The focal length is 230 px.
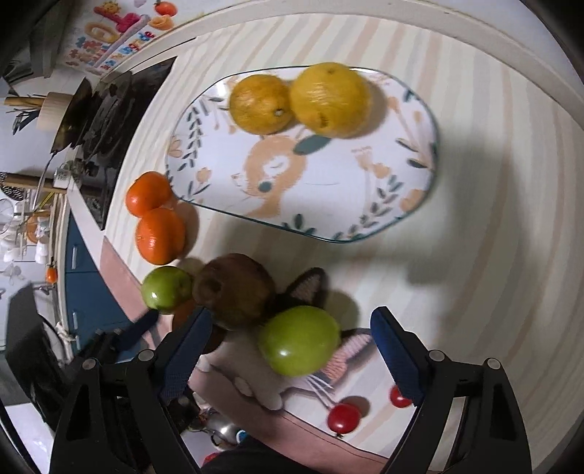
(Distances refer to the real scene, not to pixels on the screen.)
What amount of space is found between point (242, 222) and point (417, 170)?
0.527 feet

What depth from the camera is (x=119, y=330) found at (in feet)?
0.501

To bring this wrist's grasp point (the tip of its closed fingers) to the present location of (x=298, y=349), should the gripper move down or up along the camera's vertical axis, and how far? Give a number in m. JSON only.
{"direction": "down", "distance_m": 0.032}

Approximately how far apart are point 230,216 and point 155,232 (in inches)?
3.22

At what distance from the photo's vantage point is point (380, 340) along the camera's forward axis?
99mm

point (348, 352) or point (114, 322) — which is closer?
point (348, 352)

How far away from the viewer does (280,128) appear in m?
0.178

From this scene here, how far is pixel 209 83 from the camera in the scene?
24.9 centimetres

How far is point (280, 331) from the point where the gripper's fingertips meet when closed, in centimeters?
2.9

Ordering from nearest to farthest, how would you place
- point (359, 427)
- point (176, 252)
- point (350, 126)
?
point (350, 126)
point (359, 427)
point (176, 252)

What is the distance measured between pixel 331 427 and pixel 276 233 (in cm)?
18.6

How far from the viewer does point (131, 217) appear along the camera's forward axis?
0.993 feet

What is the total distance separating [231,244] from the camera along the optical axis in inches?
8.63

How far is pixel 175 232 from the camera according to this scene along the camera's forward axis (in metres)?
0.218

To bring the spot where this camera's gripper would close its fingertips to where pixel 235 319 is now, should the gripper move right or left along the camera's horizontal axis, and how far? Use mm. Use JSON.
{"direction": "left", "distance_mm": 42}

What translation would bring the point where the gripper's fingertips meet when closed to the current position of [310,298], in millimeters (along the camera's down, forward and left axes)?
(6, 58, -16)

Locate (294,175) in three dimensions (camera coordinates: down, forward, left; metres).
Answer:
(-0.062, 0.187, -0.004)

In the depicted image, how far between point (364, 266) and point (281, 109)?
0.141 metres

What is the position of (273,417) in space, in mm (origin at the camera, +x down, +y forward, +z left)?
(188, 198, 19)

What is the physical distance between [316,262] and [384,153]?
106 millimetres

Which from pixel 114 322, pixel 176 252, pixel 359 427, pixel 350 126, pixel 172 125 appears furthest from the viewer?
pixel 114 322

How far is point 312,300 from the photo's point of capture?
0.613ft

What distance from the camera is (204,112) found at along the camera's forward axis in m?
0.226

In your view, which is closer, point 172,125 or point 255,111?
point 255,111

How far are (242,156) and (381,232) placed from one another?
0.149m

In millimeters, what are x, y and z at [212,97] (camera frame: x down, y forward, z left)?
(-182, 218, 94)

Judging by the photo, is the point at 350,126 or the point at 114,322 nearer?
the point at 350,126
